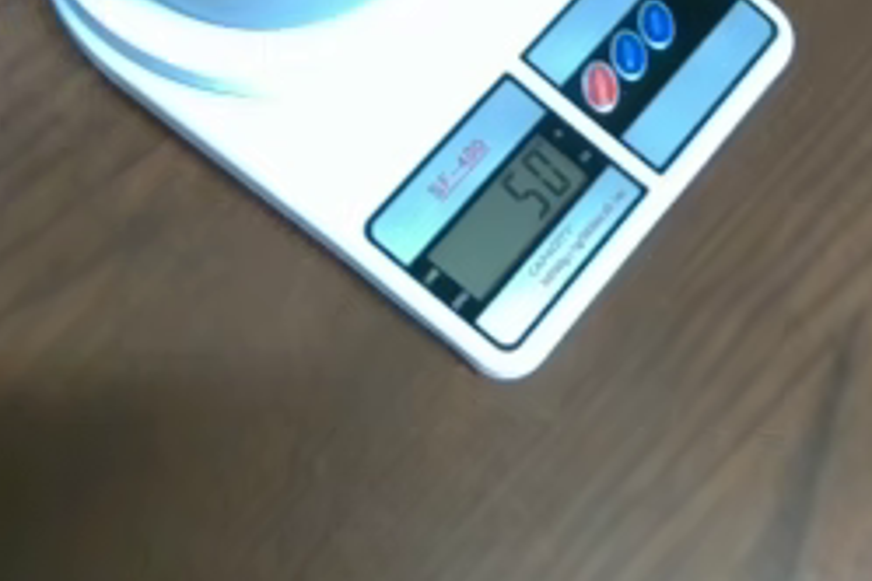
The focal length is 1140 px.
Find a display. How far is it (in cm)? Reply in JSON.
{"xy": [541, 180], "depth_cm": 33.6}
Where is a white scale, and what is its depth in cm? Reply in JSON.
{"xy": [407, 120], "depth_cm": 33.1}
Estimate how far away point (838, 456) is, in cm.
34.3
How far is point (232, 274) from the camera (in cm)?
33.6
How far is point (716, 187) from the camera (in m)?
0.36
